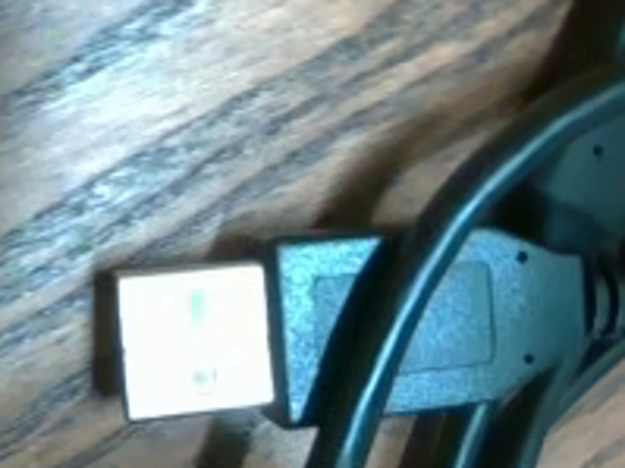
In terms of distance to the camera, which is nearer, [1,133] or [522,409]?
[1,133]

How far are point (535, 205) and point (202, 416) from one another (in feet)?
0.12

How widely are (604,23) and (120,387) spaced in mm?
58

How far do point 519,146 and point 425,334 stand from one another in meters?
0.02

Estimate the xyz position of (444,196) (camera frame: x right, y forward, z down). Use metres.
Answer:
(0.011, 0.089, -0.003)

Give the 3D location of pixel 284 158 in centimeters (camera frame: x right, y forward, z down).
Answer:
(-0.3, 9.2, -0.7)

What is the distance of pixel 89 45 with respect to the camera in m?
0.08

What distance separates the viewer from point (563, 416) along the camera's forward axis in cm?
11.2

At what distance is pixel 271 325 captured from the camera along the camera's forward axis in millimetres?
87

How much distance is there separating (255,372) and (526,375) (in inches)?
1.06

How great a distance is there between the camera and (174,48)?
0.09 meters

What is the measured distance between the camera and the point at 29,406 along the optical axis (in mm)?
86

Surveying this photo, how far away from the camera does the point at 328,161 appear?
0.307ft

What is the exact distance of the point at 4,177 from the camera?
0.267 feet

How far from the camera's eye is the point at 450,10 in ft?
0.32

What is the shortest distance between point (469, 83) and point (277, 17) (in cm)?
2.1

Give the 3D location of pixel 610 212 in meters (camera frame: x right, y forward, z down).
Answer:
(0.029, 0.100, -0.002)

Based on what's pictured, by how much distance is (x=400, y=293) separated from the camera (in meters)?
0.09
